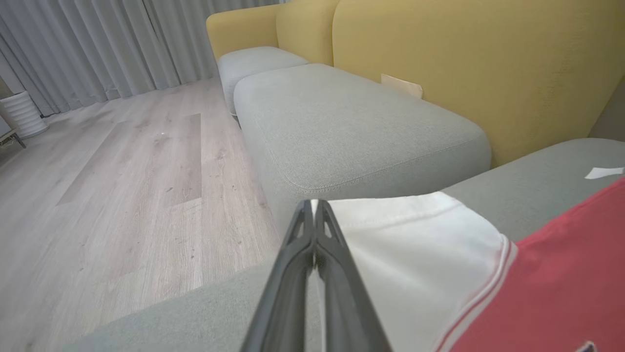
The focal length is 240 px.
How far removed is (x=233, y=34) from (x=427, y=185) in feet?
7.965

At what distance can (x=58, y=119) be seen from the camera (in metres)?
2.446

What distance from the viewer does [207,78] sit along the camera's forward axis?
310.3 cm

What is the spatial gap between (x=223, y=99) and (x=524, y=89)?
2.233m

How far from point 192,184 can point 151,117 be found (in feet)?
4.618

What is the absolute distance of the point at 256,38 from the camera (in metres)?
2.281

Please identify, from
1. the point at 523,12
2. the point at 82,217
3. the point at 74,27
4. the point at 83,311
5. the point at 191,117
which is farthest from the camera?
the point at 74,27

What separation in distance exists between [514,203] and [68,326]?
3.642 feet

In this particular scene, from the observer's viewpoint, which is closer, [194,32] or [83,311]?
[83,311]

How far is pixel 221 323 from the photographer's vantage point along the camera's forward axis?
25.9cm

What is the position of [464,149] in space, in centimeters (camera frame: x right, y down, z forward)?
(36.6, -8.8, 56.6)

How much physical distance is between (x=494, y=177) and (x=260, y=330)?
49.2 centimetres

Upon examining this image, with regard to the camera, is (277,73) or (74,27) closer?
(277,73)

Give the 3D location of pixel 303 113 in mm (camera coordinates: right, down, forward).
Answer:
(-26, -220, 720)

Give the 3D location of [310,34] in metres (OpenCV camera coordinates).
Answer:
(-0.009, -0.978, 1.524)

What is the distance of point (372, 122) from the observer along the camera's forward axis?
2.059 feet

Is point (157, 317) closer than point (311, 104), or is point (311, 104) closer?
point (157, 317)

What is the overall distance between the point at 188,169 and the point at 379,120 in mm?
1055

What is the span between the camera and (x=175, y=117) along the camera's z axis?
79.26 inches

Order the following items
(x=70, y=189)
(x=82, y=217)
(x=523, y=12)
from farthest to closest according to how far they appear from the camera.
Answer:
(x=70, y=189) > (x=82, y=217) > (x=523, y=12)

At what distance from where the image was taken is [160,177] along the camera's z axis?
1.240 meters

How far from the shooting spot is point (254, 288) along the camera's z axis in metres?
0.296

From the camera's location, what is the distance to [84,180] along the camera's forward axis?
4.293 ft
